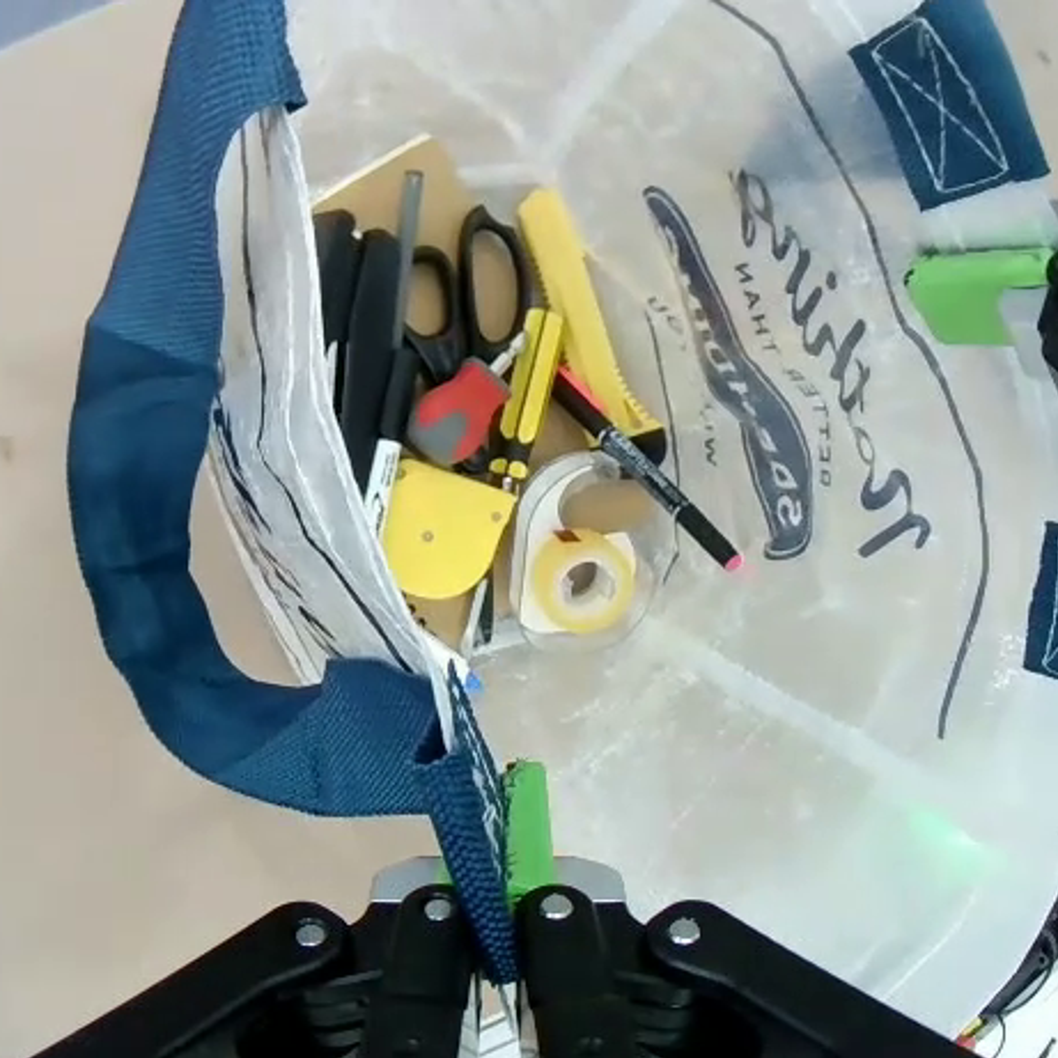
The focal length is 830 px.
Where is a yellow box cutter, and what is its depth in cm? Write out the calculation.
Location: (524, 411)
Endpoints: (506, 488), (549, 312)
Apparent span = √((549 − 506)² + (488 − 312)²) = 181 px
True span ≈ 8.2 cm
Distance from the camera = focal length × true span ÷ apparent span = 830 × 8.2 ÷ 181 = 37.6 cm
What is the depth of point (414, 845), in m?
0.422
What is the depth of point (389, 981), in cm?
8.5
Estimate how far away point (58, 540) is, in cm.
34.5
